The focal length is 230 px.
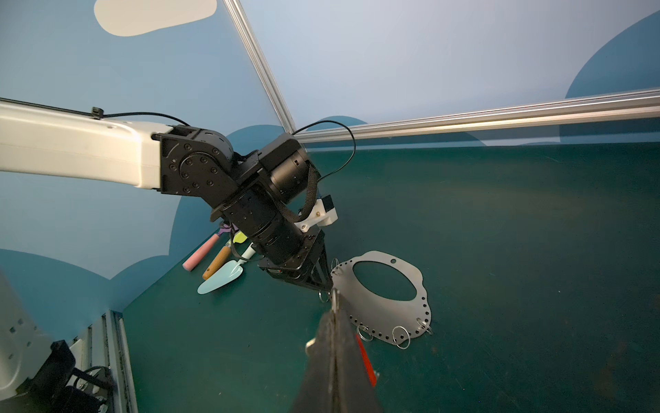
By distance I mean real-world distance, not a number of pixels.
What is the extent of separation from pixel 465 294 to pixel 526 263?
86mm

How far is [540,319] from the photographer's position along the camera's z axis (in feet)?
0.811

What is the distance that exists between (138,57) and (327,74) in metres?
0.494

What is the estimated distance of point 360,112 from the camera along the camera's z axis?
69.1cm

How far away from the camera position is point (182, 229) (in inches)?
27.51

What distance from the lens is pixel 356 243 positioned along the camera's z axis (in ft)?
1.453

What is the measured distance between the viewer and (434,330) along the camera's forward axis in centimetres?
27.8

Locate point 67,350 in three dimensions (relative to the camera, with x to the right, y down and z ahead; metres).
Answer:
(-0.395, 0.227, 0.346)

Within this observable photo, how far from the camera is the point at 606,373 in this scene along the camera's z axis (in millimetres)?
202

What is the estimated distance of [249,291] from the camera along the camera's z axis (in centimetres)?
45.3

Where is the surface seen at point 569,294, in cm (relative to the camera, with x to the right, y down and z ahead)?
(26.0, 11.0, 25.5)

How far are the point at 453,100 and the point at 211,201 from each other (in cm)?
52.0

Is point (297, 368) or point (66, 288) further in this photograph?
point (66, 288)

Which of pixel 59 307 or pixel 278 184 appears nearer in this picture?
pixel 278 184

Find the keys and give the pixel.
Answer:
[365,357]

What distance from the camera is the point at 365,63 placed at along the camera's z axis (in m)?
0.591

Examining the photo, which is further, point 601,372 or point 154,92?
point 154,92

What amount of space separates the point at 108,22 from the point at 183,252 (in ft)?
1.904
